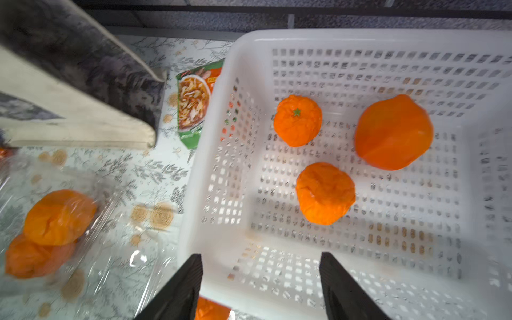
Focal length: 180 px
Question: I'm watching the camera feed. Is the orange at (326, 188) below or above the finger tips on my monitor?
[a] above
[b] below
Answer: [a]

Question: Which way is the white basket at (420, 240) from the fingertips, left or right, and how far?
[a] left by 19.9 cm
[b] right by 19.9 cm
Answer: [b]

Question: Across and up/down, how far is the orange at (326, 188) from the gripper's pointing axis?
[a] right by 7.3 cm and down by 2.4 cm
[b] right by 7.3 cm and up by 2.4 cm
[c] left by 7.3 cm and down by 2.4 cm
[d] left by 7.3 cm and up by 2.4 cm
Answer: [a]

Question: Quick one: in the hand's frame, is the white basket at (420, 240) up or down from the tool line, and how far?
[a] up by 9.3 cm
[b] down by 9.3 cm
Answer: [b]

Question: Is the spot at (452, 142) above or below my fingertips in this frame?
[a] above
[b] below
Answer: [a]

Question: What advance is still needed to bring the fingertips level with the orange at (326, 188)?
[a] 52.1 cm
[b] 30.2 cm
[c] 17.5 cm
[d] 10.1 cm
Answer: [d]

